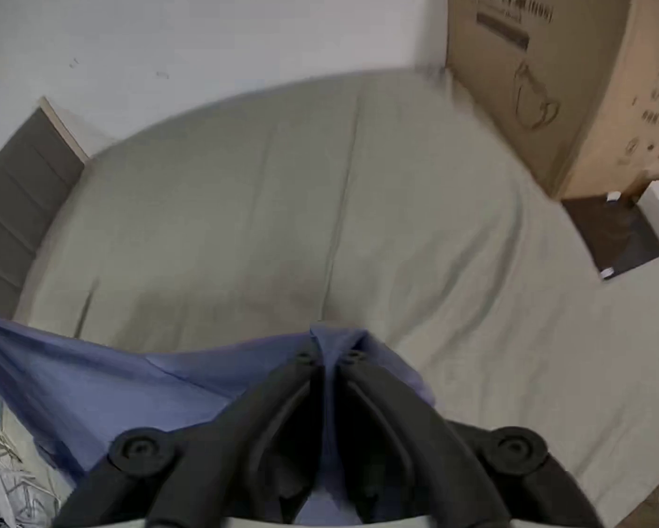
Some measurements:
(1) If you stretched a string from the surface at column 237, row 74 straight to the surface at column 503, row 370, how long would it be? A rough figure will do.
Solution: about 95 centimeters
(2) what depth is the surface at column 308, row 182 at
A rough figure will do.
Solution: about 45 centimeters
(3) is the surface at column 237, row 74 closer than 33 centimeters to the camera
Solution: nope
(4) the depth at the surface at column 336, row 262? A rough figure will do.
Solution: about 37 centimeters
